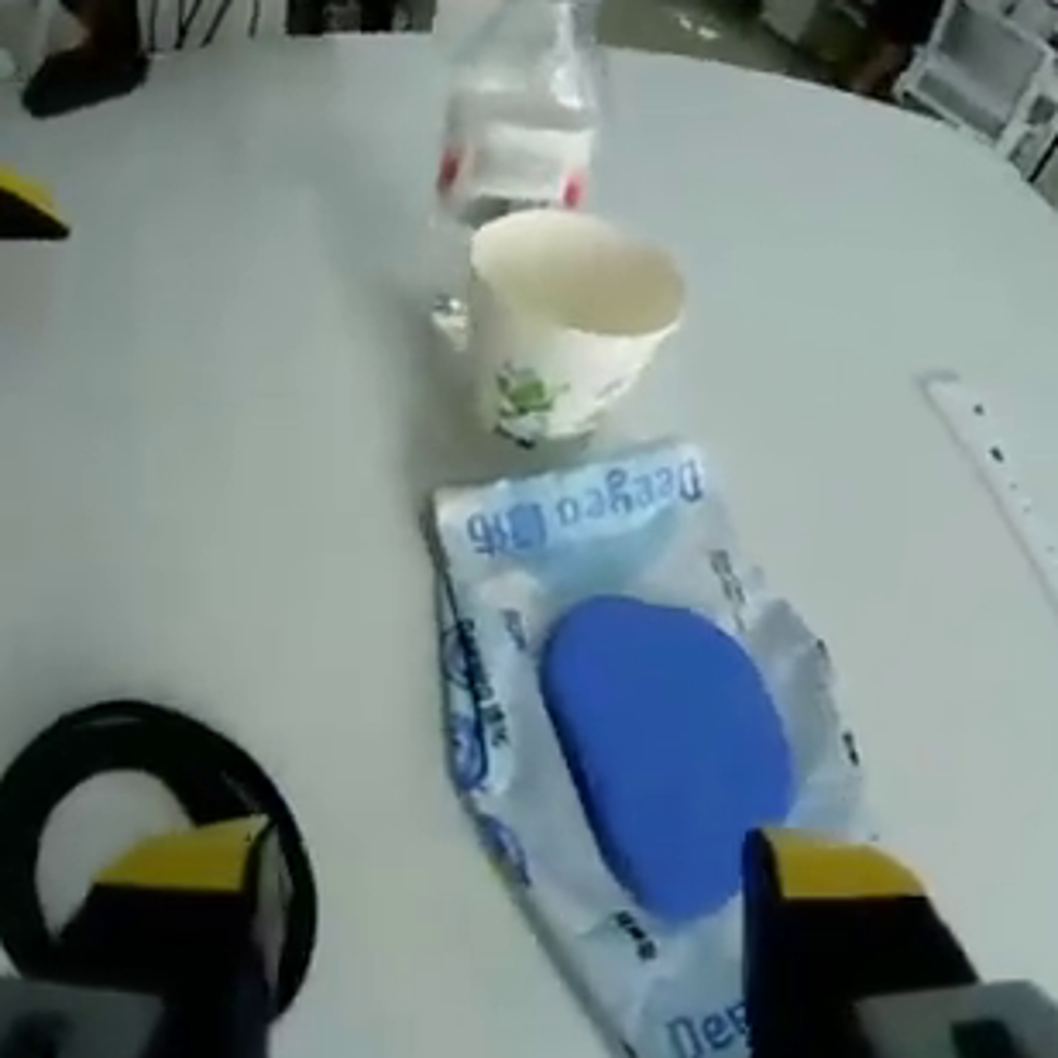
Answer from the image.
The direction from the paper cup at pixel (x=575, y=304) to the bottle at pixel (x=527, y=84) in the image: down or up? up
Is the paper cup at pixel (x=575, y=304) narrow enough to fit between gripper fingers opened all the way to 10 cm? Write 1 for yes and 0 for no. 1
